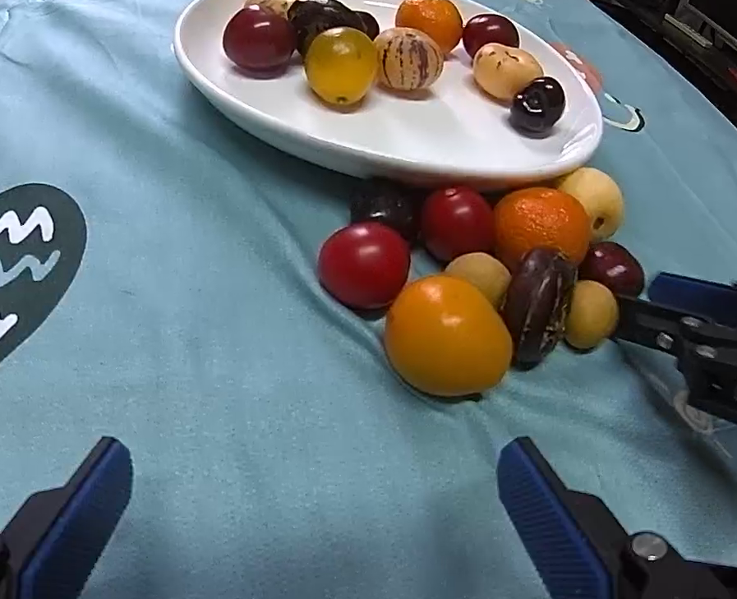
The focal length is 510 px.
Compare pixel (416, 379) with pixel (632, 410): which one is closer to the camera? Answer in JSON.

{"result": "pixel (416, 379)"}

Give me the direct distance from pixel (513, 277) to pixel (416, 379). Use centimeters. Answer in JSON.

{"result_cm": 5.0}

Depth ordering question: pixel (697, 255) in front of pixel (513, 277) relative to the camera? Answer in JSON.

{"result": false}

How much distance separates the camera from pixel (2, 282) in centimeters? Answer in JSON.

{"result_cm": 15.8}

Any idea how far pixel (2, 282) is from pixel (66, 75) in centimeters? Answer in JSON.

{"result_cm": 16.7}

What's the distance between pixel (697, 255) and pixel (550, 220) in centimeters? Answer in JSON.

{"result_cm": 14.2}

Looking at this photo, what's the depth of pixel (66, 75) in centimeters? Answer in JSON.

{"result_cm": 24.8}

What's the camera depth reading for pixel (550, 220) in centimeters? Answer in JSON.

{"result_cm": 19.5}

